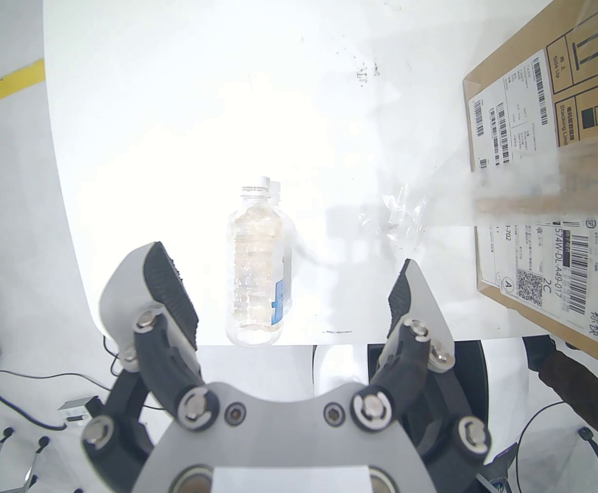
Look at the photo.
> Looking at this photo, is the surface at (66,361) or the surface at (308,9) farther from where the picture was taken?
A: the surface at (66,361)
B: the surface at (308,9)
A: the surface at (66,361)
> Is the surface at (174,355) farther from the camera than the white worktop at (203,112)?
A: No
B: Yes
A: No
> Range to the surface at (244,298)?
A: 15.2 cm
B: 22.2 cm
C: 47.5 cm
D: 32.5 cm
B: 22.2 cm
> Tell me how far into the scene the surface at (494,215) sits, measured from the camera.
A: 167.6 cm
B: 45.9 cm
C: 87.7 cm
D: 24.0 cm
D: 24.0 cm
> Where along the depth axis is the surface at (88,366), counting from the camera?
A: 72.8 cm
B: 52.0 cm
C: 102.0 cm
C: 102.0 cm
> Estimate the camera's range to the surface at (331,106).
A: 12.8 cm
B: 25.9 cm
B: 25.9 cm
